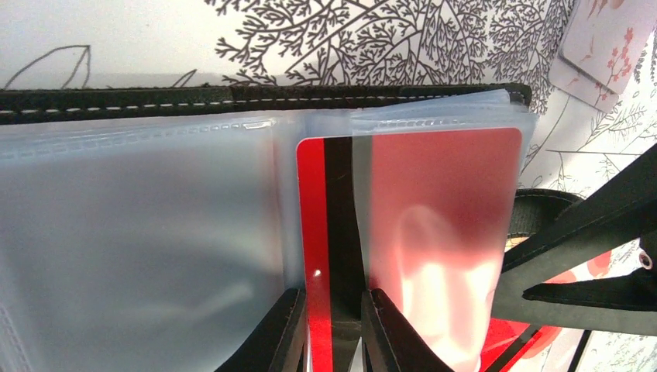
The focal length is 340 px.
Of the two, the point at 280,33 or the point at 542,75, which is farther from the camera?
the point at 542,75

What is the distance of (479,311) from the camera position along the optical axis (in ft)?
0.334

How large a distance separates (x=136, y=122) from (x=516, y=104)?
0.362 feet

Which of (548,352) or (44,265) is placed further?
(548,352)

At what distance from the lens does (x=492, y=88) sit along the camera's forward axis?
10.9 centimetres

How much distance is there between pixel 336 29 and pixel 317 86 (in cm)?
1.4

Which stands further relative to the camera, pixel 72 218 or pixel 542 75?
pixel 542 75

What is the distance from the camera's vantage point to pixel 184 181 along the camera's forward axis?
0.070m

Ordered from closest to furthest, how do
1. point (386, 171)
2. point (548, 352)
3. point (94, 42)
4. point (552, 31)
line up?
point (94, 42)
point (386, 171)
point (552, 31)
point (548, 352)

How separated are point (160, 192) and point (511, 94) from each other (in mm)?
109

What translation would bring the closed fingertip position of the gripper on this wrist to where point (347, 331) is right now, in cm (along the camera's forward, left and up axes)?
(0.2, -0.3, -0.8)

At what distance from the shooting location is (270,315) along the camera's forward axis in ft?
0.239

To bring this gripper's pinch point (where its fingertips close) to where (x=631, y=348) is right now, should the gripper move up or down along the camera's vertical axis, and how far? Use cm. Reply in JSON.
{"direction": "down", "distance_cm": 10.3}

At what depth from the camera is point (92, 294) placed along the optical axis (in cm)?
6.7

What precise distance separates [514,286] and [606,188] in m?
0.038

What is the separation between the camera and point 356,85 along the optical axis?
0.086m

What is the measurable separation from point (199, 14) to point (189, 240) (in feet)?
0.155

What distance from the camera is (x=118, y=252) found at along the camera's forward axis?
68 millimetres

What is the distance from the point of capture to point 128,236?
68 mm

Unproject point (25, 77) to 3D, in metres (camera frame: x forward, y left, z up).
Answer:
(0.058, 0.053, 0.019)

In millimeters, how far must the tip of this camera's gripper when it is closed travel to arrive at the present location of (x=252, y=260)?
29

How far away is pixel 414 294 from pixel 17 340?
0.093m

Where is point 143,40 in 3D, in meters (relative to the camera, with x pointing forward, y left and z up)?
(0.064, 0.036, 0.028)

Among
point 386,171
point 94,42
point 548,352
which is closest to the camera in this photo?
point 94,42

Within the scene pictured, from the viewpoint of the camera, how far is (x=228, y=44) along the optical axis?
0.071 m

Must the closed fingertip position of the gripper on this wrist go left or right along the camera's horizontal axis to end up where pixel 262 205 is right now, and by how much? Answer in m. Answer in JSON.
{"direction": "left", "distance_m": 0.018}

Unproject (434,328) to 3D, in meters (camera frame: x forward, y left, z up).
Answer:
(0.107, -0.034, -0.046)
